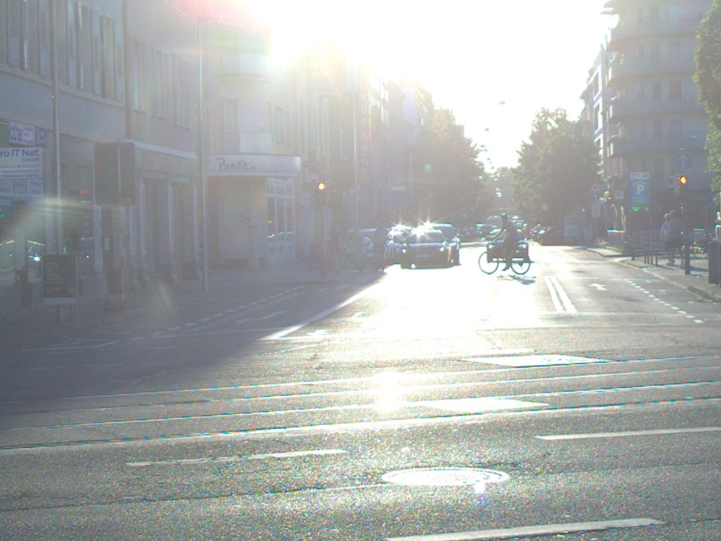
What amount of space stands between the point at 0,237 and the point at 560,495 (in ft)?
99.5

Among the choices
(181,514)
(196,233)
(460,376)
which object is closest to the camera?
(181,514)

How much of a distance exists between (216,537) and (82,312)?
28429mm

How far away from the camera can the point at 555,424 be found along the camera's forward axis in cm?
1606

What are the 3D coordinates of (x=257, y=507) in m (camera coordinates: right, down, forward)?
(-0.56, 1.28, 11.89)

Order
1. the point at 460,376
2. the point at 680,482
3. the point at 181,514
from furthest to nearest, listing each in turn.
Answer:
1. the point at 460,376
2. the point at 680,482
3. the point at 181,514

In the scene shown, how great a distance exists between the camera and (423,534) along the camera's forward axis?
35.7 ft

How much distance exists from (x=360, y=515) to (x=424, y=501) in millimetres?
463

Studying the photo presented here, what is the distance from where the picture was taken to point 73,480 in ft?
43.8

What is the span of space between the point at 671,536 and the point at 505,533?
0.83 meters

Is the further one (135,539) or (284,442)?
(284,442)

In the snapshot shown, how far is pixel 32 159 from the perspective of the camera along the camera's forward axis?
4247 cm

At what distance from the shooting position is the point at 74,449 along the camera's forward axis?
15.2m

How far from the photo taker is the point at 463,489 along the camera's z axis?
12.6 meters

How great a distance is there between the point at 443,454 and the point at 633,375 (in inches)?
276

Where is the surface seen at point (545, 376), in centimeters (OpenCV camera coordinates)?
(181, 103, 2122)

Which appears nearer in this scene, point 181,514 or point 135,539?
point 135,539

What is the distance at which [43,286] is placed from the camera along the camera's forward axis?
1800 inches

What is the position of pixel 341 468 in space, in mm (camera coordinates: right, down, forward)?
(-122, 1233, 13691)

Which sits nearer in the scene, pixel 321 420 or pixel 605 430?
pixel 605 430

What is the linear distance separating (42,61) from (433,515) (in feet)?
114

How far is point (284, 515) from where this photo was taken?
1159 cm

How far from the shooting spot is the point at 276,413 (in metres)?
17.9
